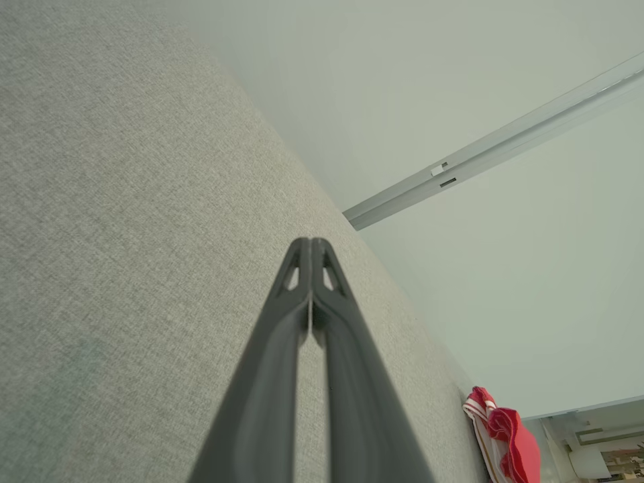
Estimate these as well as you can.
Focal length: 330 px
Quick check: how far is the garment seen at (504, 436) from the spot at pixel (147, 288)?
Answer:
Roughly 518 mm
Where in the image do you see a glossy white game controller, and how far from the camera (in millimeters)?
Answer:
I can't find the glossy white game controller in this picture.
